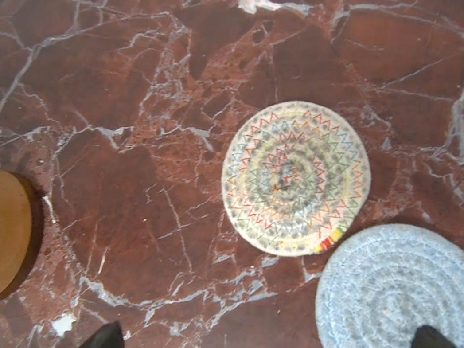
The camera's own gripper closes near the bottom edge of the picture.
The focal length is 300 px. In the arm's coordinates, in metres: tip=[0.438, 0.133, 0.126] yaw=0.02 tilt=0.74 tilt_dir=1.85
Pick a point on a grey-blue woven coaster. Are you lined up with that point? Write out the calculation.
Grey-blue woven coaster: at (407, 314)
Going straight down, the gripper lands at: (303, 290)
Gap right in the image ~ 0.065 m
Gap up in the image ~ -0.009 m
Image right, in the arm's axes = (cos(yaw), sin(yaw)) = (cos(0.02), sin(0.02)) = (1.000, 0.020)
Image up, in the arm's axes = (-sin(yaw), cos(yaw)) = (-0.020, 1.000)
Move = gap right * image right + gap up * image up = 0.065 * (1.000, 0.020) + (-0.009) * (-0.020, 1.000) = (0.065, -0.008) m
Goal = tip + move = (0.438, 0.133) + (0.065, -0.008) = (0.503, 0.125) m
Length of the move = sqrt(0.065**2 + (-0.008)**2) = 0.065 m
Lined up (within 0.02 m)? 0.065 >= 0.02, so no
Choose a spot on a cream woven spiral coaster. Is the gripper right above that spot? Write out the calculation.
Cream woven spiral coaster: at (295, 177)
Going straight down, the gripper lands at: (303, 290)
Gap right in the image ~ -0.004 m
Gap up in the image ~ 0.073 m
Image right, in the arm's axes = (cos(yaw), sin(yaw)) = (cos(0.02), sin(0.02)) = (1.000, 0.020)
Image up, in the arm's axes = (-sin(yaw), cos(yaw)) = (-0.020, 1.000)
Move = gap right * image right + gap up * image up = -0.004 * (1.000, 0.020) + 0.073 * (-0.020, 1.000) = (-0.005, 0.073) m
Goal = tip + move = (0.438, 0.133) + (-0.005, 0.073) = (0.433, 0.206) m
Length of the move = sqrt((-0.005)**2 + 0.073**2) = 0.073 m
Lined up (within 0.02 m)? 0.073 >= 0.02, so no
